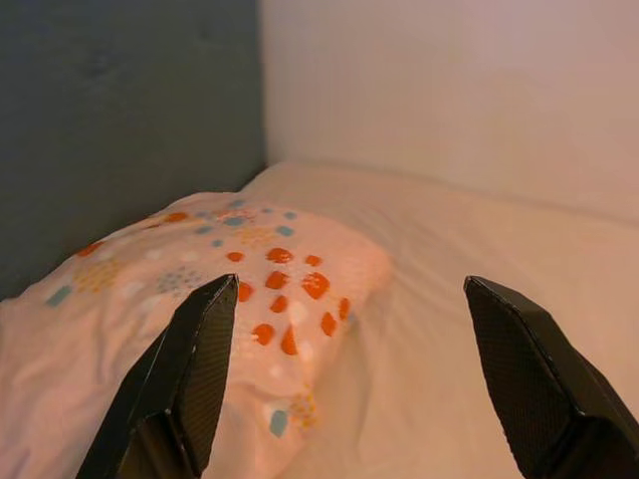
1. Tell me if the surface at (262, 431) is beyond 15 cm from the camera.
[1] Yes
[2] No
1
2. What depth would a depth sensor at the camera report for the surface at (360, 406)?
[1] 33 cm
[2] 49 cm
[3] 14 cm
[4] 22 cm
2
3. please estimate depth for the surface at (269, 26)
[1] 401 cm
[2] 185 cm
[3] 85 cm
3
4. Camera-to-surface at (23, 447) range?
[1] 10 cm
[2] 6 cm
[3] 18 cm
[4] 32 cm
4
5. The surface at (242, 389) — depth?
[1] 38 cm
[2] 77 cm
1
6. Depth estimate for the surface at (396, 267), please.
[1] 102 cm
[2] 147 cm
[3] 212 cm
[4] 71 cm
4
7. Could you estimate how far the surface at (486, 297) is from the camera?
[1] 10 cm
[2] 15 cm
1
8. In the actual world, the surface at (262, 431) is how far from the surface at (360, 406)?
[1] 24 cm
[2] 16 cm
[3] 36 cm
2
